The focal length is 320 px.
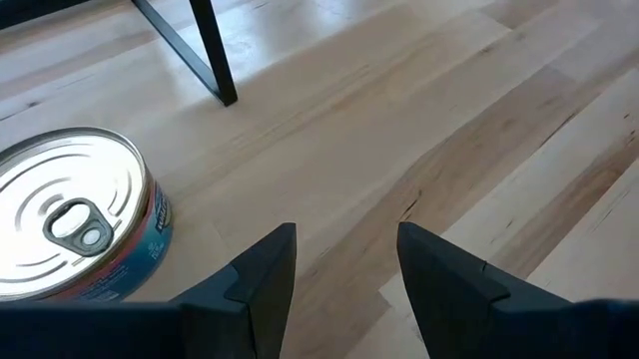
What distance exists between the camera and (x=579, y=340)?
1.62 inches

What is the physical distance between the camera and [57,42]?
26.8cm

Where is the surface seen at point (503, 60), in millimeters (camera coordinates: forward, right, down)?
(259, 147, -99)

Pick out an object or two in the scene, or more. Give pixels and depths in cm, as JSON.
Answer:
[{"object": "black leg", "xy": [216, 60], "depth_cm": 20.0}]

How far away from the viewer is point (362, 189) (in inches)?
7.65

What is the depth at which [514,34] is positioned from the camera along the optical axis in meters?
0.277

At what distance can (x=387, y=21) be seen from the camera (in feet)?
0.936

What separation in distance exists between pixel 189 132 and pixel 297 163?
78mm

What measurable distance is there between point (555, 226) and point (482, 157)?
2.24 inches

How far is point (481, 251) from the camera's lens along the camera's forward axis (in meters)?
0.174

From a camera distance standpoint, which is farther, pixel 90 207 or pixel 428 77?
pixel 428 77

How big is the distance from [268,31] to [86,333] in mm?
283

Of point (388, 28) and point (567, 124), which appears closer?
point (567, 124)

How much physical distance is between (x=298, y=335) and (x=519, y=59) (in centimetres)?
26.6

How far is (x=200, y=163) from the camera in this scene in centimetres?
20.4

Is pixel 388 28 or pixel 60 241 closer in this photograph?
pixel 60 241

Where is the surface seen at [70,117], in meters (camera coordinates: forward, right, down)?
(0.224, -0.176, -0.046)

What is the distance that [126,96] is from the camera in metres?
0.235
